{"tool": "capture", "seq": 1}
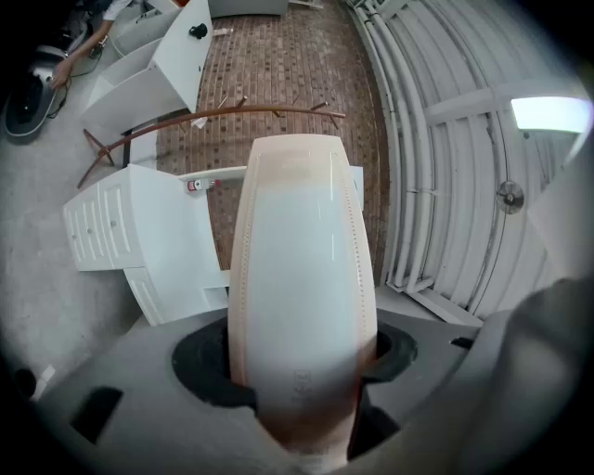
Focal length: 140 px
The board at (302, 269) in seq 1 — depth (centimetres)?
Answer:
7.3
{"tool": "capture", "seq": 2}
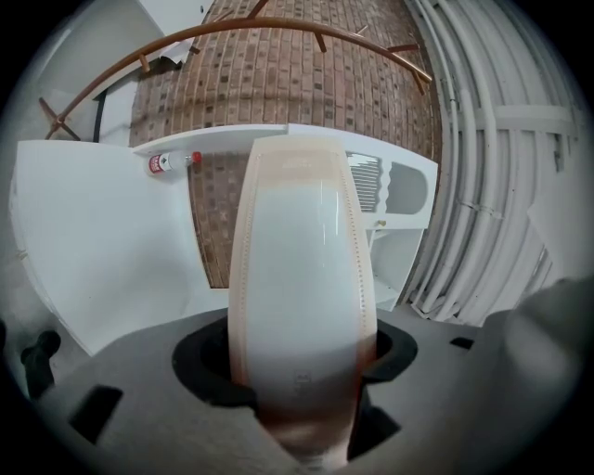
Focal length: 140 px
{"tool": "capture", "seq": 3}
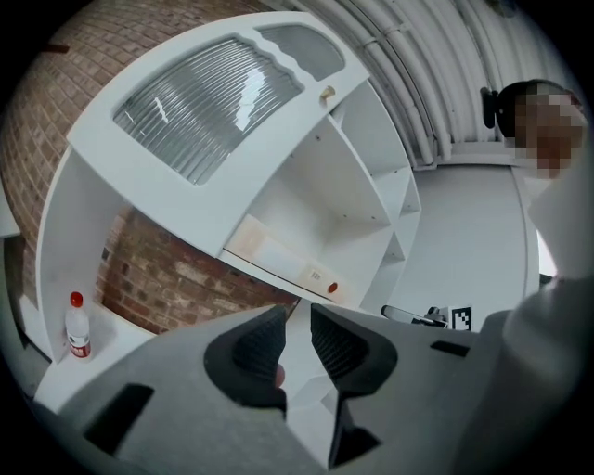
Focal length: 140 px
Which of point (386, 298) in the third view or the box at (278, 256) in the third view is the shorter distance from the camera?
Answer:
box at (278, 256) in the third view
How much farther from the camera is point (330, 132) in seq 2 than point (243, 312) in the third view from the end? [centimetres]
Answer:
26.0
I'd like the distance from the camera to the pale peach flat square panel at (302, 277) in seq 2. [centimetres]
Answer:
7.3
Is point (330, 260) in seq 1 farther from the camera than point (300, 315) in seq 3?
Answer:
no
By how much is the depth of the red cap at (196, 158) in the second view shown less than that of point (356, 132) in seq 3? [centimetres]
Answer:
13.1
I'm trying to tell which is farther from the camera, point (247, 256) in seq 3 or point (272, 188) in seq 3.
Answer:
point (272, 188) in seq 3
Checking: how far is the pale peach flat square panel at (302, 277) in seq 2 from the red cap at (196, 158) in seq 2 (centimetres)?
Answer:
50.7
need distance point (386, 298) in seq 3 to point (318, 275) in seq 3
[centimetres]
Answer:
50.3
